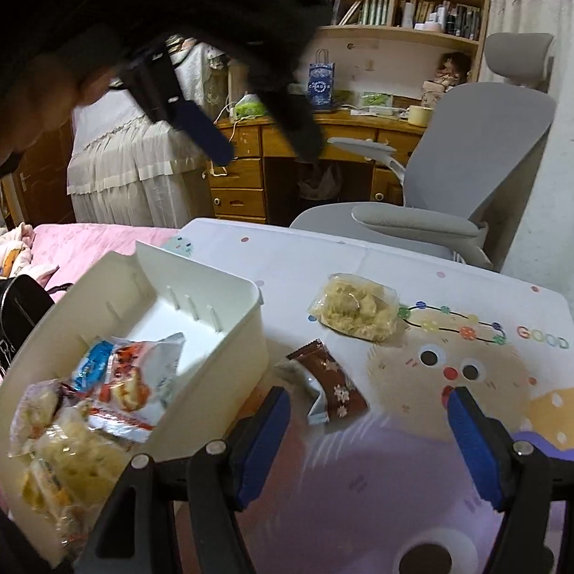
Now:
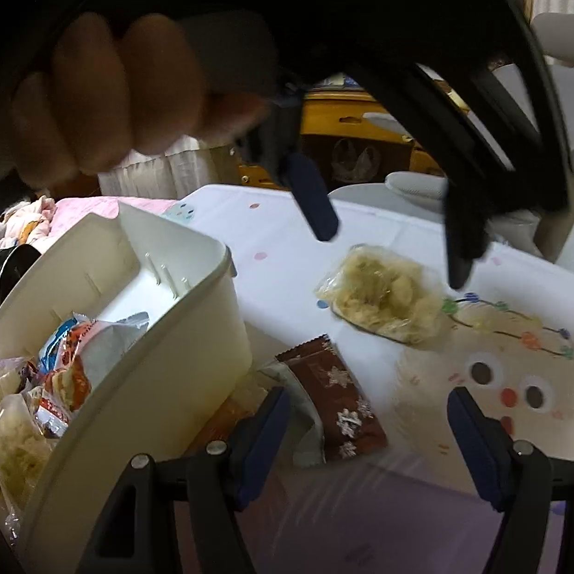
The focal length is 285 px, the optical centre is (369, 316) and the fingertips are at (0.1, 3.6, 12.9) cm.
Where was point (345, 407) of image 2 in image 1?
[338, 383]
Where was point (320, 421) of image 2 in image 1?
[324, 392]
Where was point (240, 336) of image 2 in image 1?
[263, 346]
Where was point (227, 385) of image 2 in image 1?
[254, 379]
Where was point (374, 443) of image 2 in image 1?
[358, 406]
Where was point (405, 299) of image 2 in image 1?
[371, 311]
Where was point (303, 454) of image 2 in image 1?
[314, 416]
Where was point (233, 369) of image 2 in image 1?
[259, 367]
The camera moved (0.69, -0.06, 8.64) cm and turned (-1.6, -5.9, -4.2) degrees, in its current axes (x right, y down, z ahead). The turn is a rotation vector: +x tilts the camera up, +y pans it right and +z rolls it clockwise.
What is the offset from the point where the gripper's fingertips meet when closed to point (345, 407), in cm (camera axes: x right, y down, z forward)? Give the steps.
Match in image 1: (338, 383)
Lens distortion: small
Corrected for the turn = (338, 383) rotated by (1.6, 5.9, 4.2) degrees = (363, 373)
Parallax in y = 373 - 407 = -34 px
Pixels from centre = 373 - 316 = 57 px
Depth = (focal length * move down - pixels from centre * move ahead) / parallax = (285 * (-0.06) - 57 * 8.64) / (-34) = (-17.1 - 492.48) / (-34) = -509.58 / (-34) = 15.0 cm
Right of the camera: about -1.3 cm
Down from the camera: about 5.0 cm
From the fingertips = (right, down, depth) - fingertips = (-1.3, 5.0, 15.0) - (0.1, 3.6, 12.9) = (-1.4, 1.4, 2.1) cm
Between the fingers? no
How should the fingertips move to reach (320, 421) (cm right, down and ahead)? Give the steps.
Match in image 1: (324, 392)
Lens distortion: small
Corrected for the turn = (324, 392) rotated by (1.6, 5.9, 4.2) degrees = (349, 380)
Parallax in y = 380 - 421 = -41 px
Pixels from centre = 380 - 316 = 64 px
Depth = (focal length * move down - pixels from centre * move ahead) / parallax = (285 * (-0.06) - 64 * 8.64) / (-41) = (-17.1 - 552.96) / (-41) = -570.06 / (-41) = 13.9 cm
Right of the camera: about -2.5 cm
Down from the camera: about 5.4 cm
From the fingertips = (right, down, depth) - fingertips = (-2.5, 5.4, 13.9) - (0.1, 3.6, 12.9) = (-2.6, 1.8, 1.0) cm
Between the fingers? no
